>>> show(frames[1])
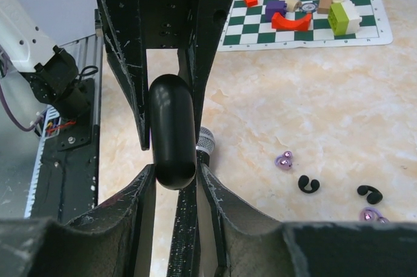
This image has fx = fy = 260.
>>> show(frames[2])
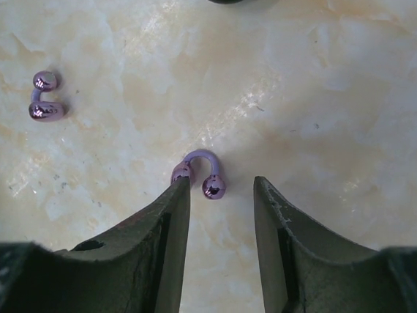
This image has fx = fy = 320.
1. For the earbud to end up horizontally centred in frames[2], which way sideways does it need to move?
Right
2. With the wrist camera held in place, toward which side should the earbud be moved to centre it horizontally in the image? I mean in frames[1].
Left
